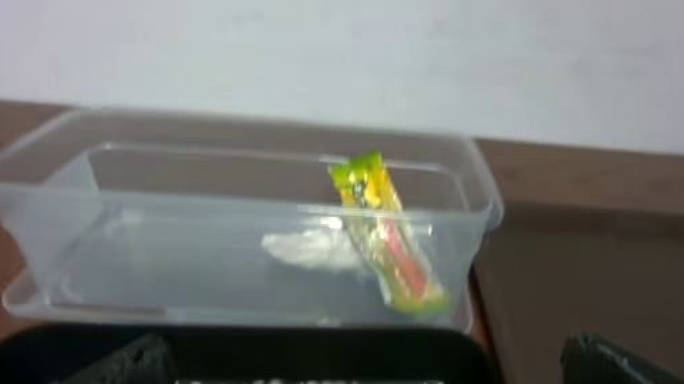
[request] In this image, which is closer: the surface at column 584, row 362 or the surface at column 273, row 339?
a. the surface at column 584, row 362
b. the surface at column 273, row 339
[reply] a.
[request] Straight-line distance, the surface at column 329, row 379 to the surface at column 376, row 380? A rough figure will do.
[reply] 3 centimetres
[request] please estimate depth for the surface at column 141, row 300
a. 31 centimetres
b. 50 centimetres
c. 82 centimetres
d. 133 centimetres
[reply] a.
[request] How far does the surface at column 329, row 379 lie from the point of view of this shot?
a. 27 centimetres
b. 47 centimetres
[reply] a.
